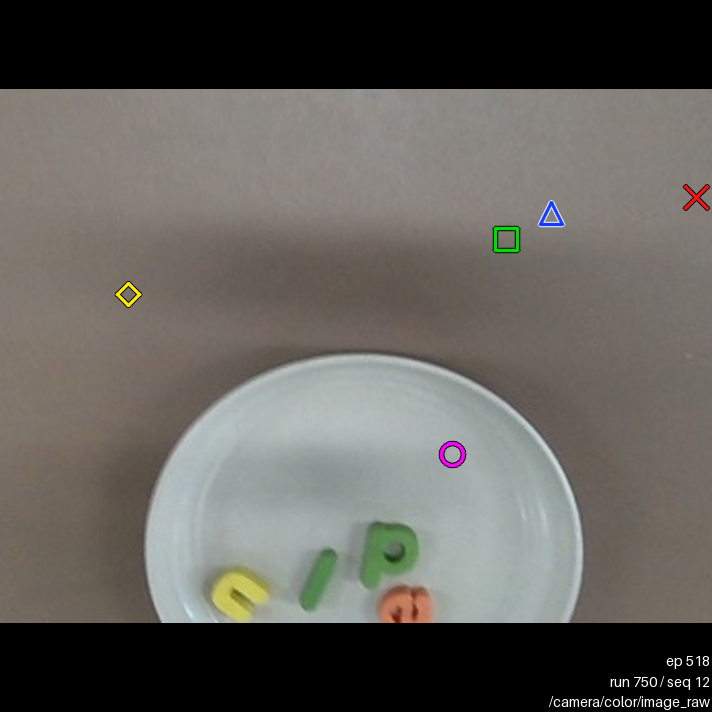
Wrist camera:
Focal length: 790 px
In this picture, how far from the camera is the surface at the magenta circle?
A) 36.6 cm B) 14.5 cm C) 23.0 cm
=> A
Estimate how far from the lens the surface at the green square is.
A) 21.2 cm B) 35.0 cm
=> B
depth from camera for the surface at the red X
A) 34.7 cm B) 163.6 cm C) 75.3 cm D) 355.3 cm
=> A
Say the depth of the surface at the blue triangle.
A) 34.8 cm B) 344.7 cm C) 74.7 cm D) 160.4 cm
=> A
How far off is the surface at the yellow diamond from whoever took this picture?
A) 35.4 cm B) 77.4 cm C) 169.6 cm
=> A
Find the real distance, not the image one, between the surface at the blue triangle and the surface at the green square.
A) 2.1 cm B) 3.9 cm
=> A
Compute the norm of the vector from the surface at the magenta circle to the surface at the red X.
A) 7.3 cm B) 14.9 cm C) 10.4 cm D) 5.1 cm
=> B
